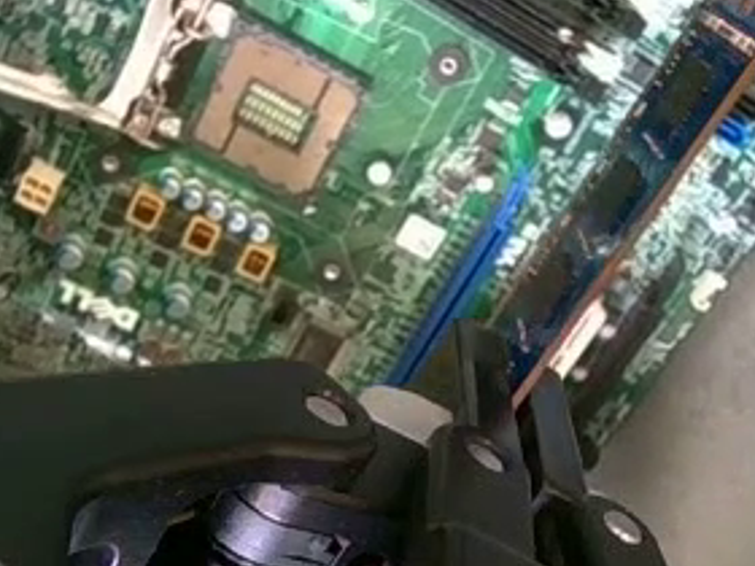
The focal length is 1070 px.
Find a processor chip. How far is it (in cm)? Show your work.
Pixel: (276, 114)
Endpoints: (217, 80), (335, 143)
Span in the image = √((335 − 217)² + (143 − 80)²) = 134 px
Actual span ≈ 3.9 cm
Depth = focal length × actual span ÷ span in the image = 1070 × 3.9 ÷ 134 = 31.1 cm
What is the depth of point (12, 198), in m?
0.324
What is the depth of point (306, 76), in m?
0.311
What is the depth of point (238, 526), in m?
0.106
